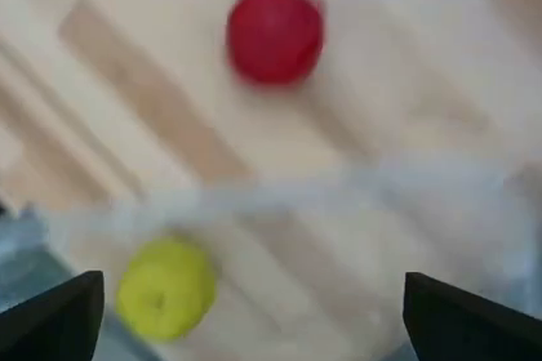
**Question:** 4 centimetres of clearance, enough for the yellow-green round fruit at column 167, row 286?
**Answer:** no

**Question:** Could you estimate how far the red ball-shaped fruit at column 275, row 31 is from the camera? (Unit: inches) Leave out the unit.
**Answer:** 9.5

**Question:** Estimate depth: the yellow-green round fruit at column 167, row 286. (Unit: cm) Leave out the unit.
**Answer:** 28.2

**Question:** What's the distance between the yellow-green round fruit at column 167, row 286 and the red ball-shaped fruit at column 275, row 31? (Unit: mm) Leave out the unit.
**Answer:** 173

